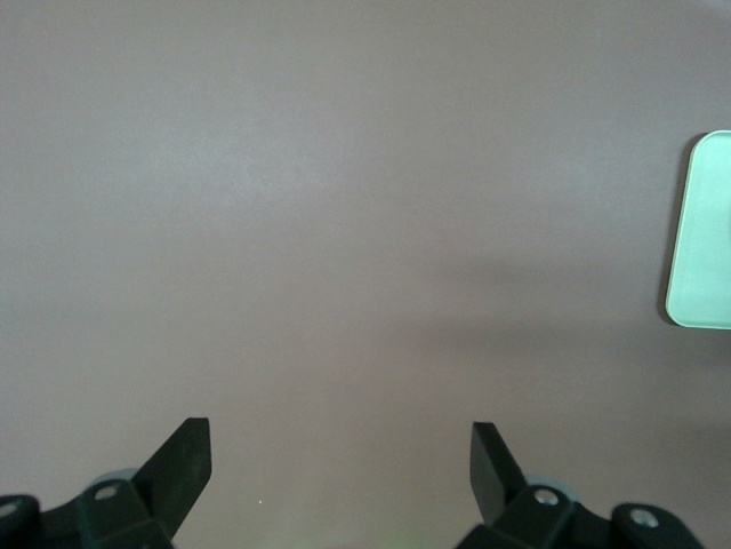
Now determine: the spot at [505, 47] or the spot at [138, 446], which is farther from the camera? the spot at [138, 446]
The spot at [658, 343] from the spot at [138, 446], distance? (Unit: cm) 78.2cm
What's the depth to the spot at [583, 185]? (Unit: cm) 60.0cm
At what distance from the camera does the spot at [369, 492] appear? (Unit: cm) 67.0cm
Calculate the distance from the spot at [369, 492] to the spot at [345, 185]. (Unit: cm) 45.6cm
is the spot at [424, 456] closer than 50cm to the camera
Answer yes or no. no
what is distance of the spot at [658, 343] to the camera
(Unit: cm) 63.0cm
